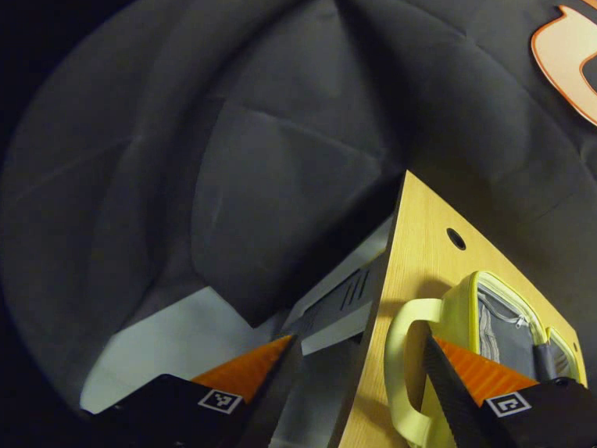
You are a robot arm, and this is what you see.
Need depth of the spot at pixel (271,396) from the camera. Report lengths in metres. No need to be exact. 0.08
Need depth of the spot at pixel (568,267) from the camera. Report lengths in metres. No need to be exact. 0.39
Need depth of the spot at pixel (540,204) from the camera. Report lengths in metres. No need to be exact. 0.37
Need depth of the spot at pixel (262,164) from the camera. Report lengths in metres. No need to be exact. 0.54
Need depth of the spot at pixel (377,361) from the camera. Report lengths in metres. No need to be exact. 0.19
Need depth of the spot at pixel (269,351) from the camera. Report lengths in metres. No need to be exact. 0.12
